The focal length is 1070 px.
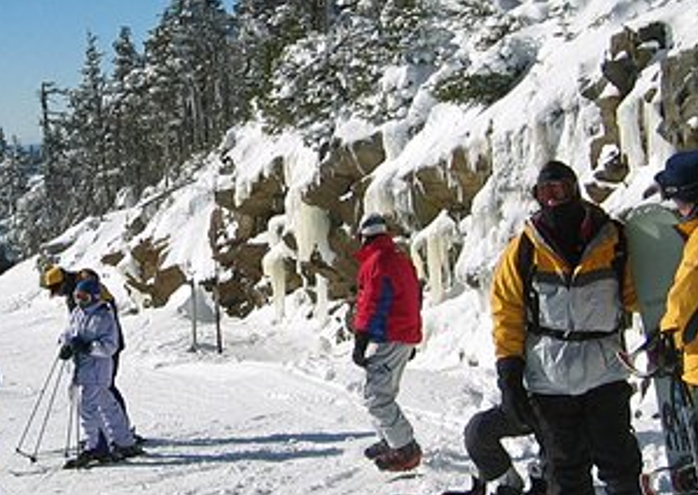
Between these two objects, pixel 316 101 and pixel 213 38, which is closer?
pixel 316 101

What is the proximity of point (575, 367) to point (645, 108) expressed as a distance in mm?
7462

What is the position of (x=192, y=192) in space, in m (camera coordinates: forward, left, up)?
(30.70, 4.54, 1.58)

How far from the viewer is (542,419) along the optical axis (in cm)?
558

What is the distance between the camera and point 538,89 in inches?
573

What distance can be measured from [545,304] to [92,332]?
5158mm

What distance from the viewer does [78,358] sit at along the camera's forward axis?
31.2ft

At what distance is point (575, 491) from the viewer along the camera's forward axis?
18.0 feet

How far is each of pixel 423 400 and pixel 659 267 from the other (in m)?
6.56

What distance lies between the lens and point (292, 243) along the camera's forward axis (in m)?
22.2

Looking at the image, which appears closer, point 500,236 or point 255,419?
point 255,419

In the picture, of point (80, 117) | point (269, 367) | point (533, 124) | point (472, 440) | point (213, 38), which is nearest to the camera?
point (472, 440)

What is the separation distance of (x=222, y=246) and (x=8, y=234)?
43.1 meters

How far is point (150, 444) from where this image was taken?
34.5ft

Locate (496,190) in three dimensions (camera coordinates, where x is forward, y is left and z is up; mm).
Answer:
(14918, -1936, 792)

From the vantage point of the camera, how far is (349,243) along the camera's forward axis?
66.4 ft

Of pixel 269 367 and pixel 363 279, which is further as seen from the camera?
pixel 269 367

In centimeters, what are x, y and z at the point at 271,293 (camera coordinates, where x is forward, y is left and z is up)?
(2378, 173, -99)

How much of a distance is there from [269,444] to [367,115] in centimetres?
1069

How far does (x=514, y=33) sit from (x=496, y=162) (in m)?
2.97

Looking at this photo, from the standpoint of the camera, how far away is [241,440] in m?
10.6

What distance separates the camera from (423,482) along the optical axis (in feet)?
25.9

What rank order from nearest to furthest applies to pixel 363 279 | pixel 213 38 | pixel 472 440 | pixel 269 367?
pixel 472 440 → pixel 363 279 → pixel 269 367 → pixel 213 38
